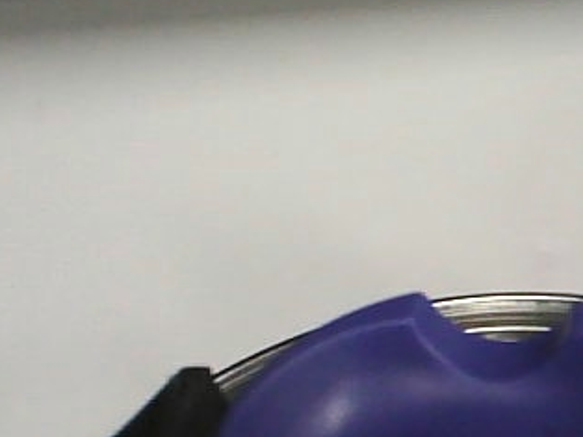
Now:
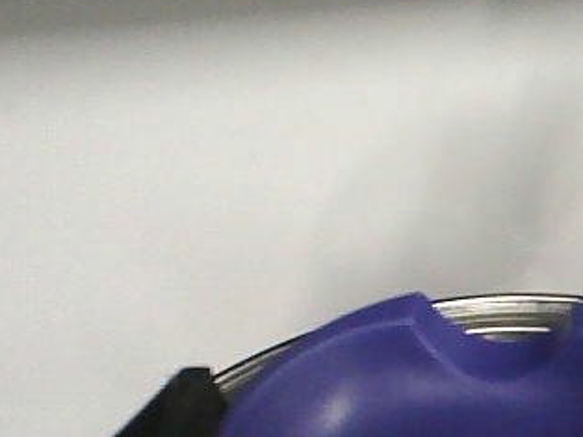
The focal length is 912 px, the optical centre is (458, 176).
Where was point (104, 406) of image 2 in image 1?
[129, 400]
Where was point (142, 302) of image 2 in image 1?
[166, 297]
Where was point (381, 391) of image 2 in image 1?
moved
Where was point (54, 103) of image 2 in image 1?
[83, 100]
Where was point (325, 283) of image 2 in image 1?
[347, 281]
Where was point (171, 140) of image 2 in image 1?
[197, 138]
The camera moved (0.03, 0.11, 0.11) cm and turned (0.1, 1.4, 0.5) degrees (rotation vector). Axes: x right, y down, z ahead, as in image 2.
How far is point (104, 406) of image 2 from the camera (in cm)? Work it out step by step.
In image 1: (129, 400)
Lens distortion: small
Corrected for the turn = (129, 400) rotated by (-0.1, -1.4, -0.5) degrees = (105, 407)
Disparity in x = 105 − 104 = 1 px, too small to triangulate
Depth by eye ≈ 45.0 cm
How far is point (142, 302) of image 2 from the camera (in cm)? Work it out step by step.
In image 1: (166, 297)
Lens distortion: small
Corrected for the turn = (166, 297) rotated by (-0.1, -1.4, -0.5) degrees = (142, 302)
Disparity in x = 142 − 142 = 0 px, too small to triangulate
Depth by eye ≈ 44.2 cm
